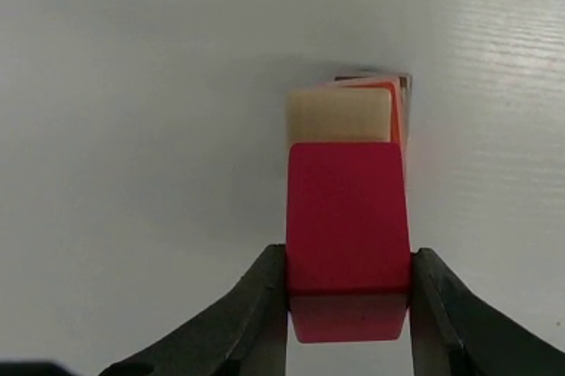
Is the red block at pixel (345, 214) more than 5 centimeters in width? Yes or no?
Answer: no
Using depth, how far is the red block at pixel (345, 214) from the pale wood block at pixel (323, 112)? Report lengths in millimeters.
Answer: 35 millimeters
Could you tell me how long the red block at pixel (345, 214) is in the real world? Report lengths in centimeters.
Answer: 5.4 centimeters
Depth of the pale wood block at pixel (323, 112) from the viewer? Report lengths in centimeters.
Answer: 16.4 centimeters
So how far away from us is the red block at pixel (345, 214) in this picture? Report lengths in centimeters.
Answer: 14.4 centimeters
